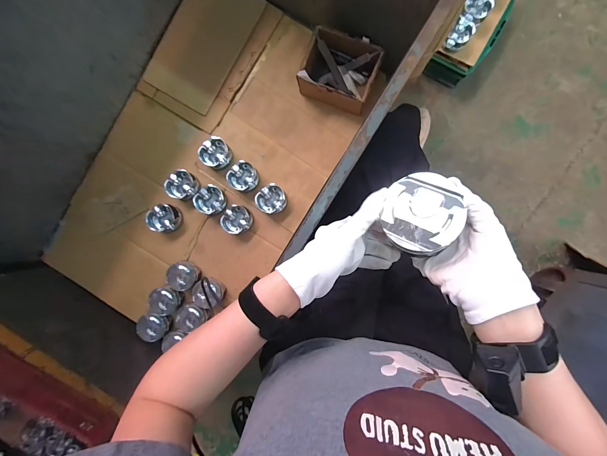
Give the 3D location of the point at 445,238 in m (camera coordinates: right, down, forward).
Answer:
(0.144, 0.011, 0.279)

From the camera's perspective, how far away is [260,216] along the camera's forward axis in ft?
2.820

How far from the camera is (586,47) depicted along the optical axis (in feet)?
3.134

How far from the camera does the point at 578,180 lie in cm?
96.6

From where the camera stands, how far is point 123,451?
21.5 centimetres

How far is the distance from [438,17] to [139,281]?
1.014 metres

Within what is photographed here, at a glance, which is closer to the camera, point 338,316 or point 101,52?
point 338,316

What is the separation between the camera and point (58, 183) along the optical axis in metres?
0.851

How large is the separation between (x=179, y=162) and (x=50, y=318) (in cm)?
84.7

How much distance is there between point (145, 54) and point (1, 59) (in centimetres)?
35.2

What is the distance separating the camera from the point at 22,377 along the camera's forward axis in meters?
1.091

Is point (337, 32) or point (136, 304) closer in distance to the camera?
point (337, 32)

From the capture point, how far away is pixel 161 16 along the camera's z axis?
831 mm

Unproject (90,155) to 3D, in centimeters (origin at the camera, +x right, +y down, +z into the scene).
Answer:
(-65.2, -22.1, 88.0)

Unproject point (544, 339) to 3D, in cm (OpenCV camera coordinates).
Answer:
(22.5, 10.4, 25.3)

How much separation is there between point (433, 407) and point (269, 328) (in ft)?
0.542

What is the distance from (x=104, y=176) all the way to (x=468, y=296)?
41.13 inches

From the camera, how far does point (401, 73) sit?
0.374 m

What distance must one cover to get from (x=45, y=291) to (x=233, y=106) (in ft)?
3.127

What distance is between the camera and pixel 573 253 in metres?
0.950

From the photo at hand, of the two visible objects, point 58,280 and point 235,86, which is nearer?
point 235,86

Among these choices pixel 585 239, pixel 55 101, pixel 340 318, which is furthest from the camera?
pixel 585 239

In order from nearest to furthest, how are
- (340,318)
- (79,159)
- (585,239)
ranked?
1. (340,318)
2. (79,159)
3. (585,239)
